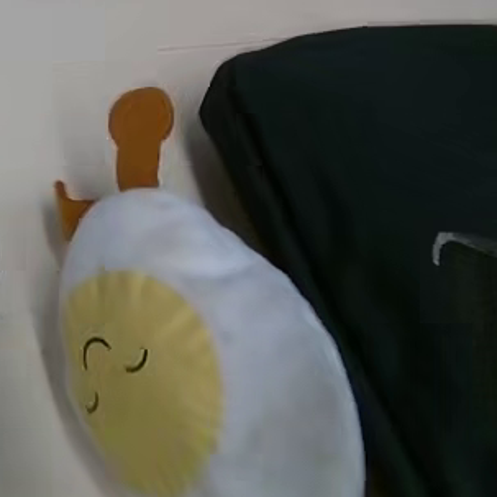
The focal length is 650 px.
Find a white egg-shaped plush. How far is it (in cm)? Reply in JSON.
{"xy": [207, 379], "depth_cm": 13.1}
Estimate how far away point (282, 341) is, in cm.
13.8
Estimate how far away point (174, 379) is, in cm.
13.4
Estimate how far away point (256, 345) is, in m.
0.135
